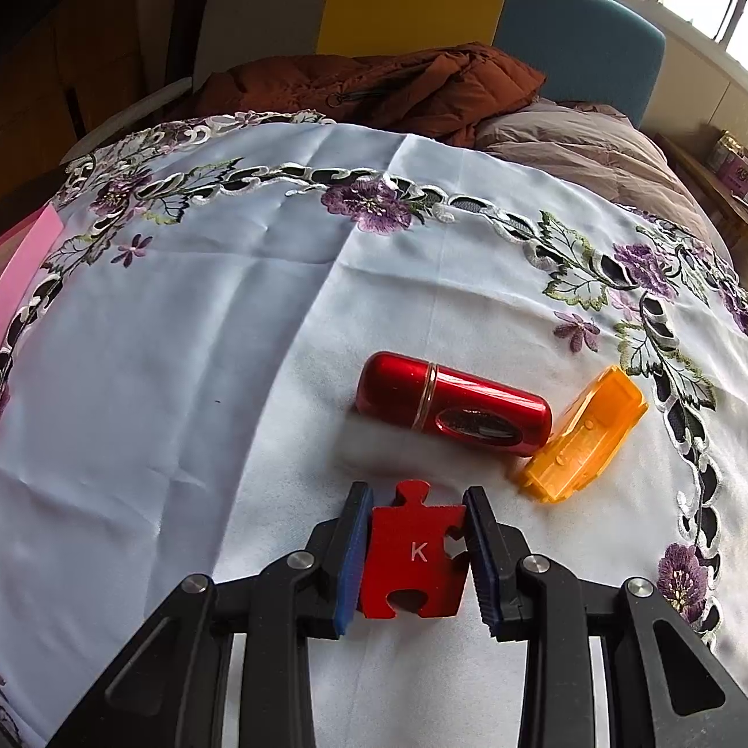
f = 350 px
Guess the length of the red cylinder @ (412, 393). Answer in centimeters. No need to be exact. approx. 7cm
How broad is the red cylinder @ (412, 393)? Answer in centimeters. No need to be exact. approx. 2cm
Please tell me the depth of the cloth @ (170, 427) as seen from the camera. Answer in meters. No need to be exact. approx. 0.11m
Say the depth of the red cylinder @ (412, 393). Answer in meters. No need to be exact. approx. 0.12m
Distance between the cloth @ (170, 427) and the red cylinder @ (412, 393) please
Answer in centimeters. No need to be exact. approx. 10cm
